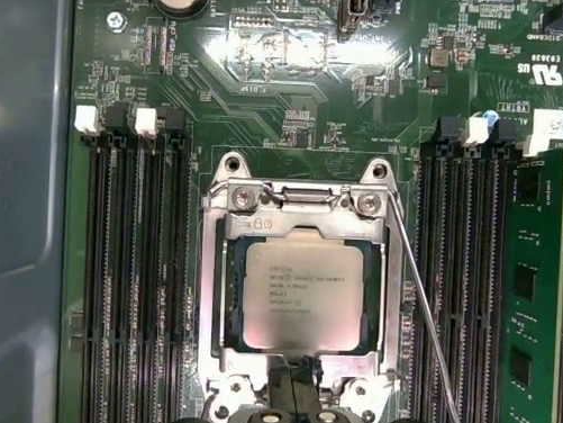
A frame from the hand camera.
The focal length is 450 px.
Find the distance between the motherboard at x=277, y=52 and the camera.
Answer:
17.0 cm, roughly.
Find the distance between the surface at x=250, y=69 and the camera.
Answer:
16.9 cm, roughly.
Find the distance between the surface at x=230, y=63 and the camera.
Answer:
16.9 cm, roughly.
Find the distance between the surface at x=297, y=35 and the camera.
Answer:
17.0 cm, roughly.
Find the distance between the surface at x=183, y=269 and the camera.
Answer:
16.7 cm, roughly.
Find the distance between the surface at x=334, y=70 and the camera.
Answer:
17.1 cm, roughly.
